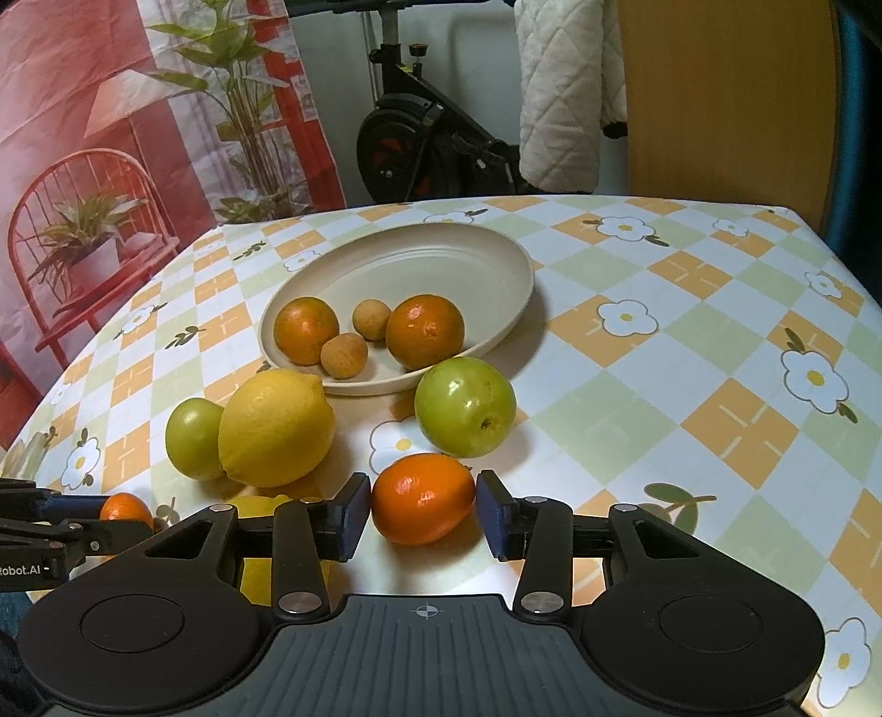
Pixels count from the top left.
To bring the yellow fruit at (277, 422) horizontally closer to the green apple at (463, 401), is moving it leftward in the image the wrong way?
Yes

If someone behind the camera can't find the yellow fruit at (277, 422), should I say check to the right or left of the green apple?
Left

